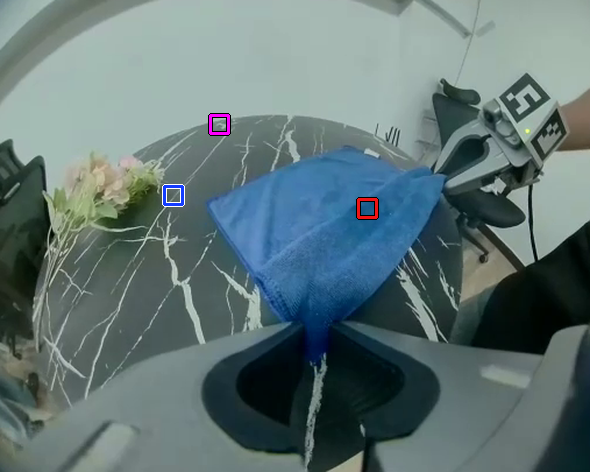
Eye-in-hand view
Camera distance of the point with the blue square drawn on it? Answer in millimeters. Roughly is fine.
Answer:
Looks like 238 millimeters.
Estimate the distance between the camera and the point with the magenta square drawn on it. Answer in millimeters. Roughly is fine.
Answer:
It's roughly 512 millimeters from the lens.
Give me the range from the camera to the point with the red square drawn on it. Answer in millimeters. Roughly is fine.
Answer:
Maybe 171 millimeters.
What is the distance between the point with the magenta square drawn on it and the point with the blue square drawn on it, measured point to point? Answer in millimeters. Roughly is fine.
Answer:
Roughly 420 millimeters.
